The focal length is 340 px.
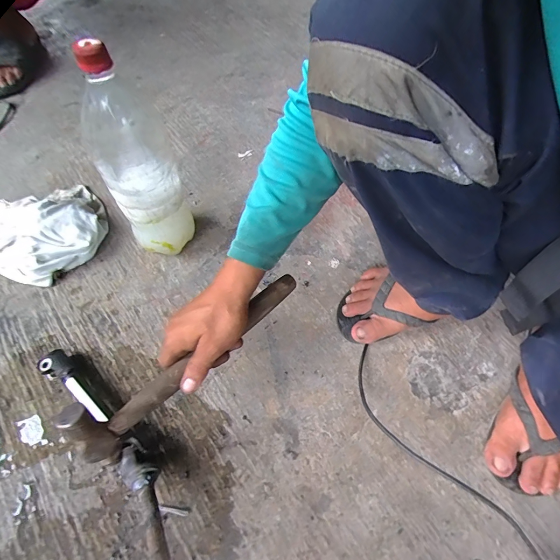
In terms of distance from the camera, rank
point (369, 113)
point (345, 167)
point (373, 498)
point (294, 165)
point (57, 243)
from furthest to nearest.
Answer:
1. point (57, 243)
2. point (373, 498)
3. point (294, 165)
4. point (345, 167)
5. point (369, 113)

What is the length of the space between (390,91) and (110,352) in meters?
0.467

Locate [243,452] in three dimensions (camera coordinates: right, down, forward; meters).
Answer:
(-0.046, 0.212, 0.416)

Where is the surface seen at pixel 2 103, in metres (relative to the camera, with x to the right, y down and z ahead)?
(-0.602, -0.384, 0.730)

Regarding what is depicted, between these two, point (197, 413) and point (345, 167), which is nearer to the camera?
point (345, 167)

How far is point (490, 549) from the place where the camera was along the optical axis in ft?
1.224

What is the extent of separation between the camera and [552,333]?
0.402m

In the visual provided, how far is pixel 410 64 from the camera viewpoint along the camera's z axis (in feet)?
0.512

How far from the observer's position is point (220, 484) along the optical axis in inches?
15.73

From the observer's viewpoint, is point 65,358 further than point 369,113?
Yes

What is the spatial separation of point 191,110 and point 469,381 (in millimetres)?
751

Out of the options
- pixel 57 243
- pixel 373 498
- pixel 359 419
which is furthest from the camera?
pixel 57 243

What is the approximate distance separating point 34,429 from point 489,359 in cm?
61.4

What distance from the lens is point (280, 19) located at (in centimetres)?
102.9

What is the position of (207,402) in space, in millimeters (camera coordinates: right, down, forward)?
(-95, 161, 443)

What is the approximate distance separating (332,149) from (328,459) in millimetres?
363

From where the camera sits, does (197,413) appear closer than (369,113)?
No

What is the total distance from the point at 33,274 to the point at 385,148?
1.761 ft

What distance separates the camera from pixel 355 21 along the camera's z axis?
161mm

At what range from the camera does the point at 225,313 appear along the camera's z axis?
352 mm

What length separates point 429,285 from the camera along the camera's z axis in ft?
1.200

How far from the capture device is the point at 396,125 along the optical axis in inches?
6.97

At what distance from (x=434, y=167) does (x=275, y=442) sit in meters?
0.365
